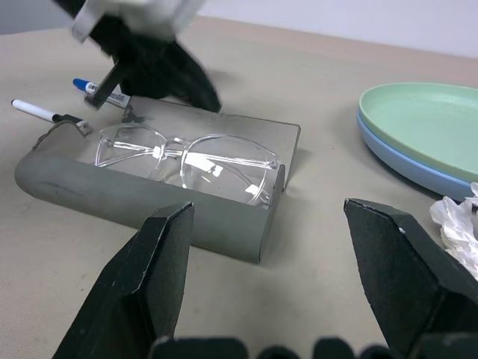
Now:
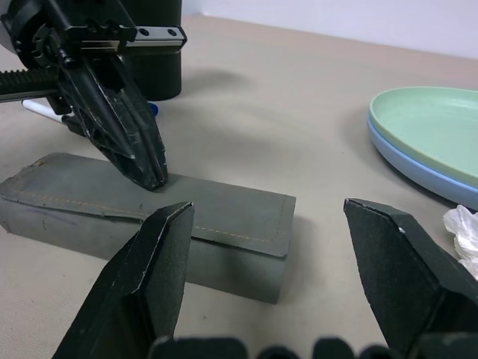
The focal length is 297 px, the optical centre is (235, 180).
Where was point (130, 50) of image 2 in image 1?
moved
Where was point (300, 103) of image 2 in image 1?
[291, 100]
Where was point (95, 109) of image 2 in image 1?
moved
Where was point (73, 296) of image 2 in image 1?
[65, 292]
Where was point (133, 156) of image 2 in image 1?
moved
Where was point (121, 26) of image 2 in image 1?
moved
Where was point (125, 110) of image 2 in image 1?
moved
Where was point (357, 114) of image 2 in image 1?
[346, 110]
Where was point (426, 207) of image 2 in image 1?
[413, 200]
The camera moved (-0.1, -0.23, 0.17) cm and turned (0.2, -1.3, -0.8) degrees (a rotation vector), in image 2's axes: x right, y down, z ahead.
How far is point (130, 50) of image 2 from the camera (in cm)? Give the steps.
Match in image 1: it moved, so can't triangulate
Depth by eye: about 16.1 cm
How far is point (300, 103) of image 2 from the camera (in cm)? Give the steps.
Match in image 1: (291, 100)
Lens distortion: small
Without the rotation = (291, 100) rotated by (-0.2, 1.3, 0.8) degrees = (299, 102)
Disparity in x = 299 - 300 = -1 px, too small to triangulate
Depth by eye: about 31.7 cm
